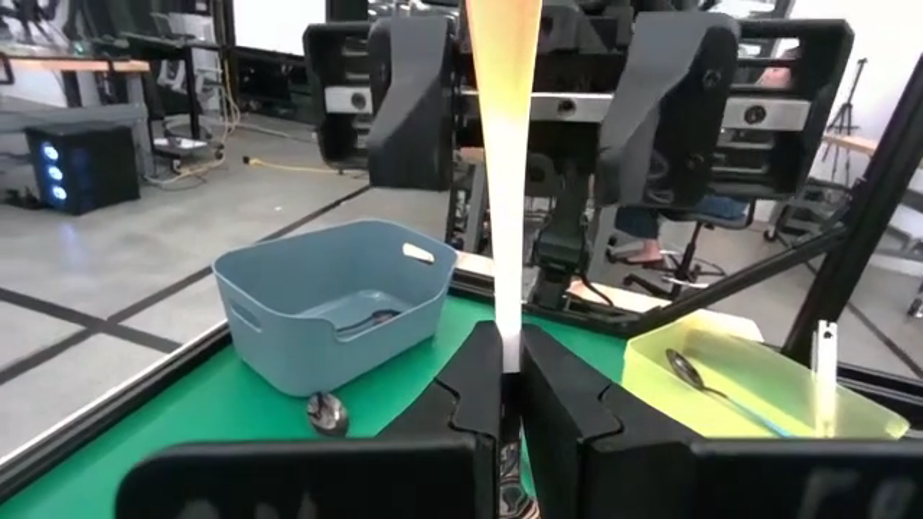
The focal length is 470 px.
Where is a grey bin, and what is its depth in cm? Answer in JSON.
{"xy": [306, 286], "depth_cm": 63.2}
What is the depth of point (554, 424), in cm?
7.2
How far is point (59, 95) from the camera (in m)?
2.99
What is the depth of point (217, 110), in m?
4.83
